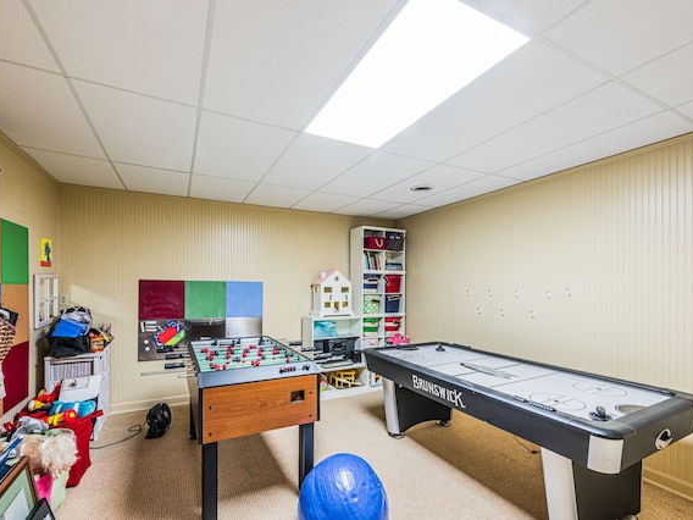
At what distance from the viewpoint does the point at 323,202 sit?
13.4ft

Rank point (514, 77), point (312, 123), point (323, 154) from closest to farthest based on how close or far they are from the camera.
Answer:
point (514, 77) < point (312, 123) < point (323, 154)

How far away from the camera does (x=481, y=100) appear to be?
72.0 inches

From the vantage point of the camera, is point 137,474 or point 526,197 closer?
point 137,474

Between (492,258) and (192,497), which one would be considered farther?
(492,258)

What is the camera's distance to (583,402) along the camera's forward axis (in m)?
1.96

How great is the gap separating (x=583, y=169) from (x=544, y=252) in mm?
743

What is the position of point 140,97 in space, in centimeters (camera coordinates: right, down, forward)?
(-107, -84, 176)

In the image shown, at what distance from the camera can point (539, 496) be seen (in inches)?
88.0

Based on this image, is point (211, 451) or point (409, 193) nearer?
point (211, 451)

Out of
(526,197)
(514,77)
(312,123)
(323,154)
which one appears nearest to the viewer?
(514,77)

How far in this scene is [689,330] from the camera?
2.31 metres

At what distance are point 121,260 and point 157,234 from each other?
0.45m

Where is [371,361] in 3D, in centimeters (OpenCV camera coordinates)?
(22, 92, 314)

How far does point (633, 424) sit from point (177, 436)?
322 cm

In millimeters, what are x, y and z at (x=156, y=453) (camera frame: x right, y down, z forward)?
(-1505, 1530, 2696)

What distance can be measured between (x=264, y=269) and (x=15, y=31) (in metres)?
3.19

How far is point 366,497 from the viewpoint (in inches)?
65.9

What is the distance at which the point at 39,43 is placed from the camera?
1.35m

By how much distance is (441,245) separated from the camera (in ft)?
14.3

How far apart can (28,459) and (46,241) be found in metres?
2.04

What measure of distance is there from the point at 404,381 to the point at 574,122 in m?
2.06

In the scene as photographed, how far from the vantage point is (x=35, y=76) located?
5.15 feet
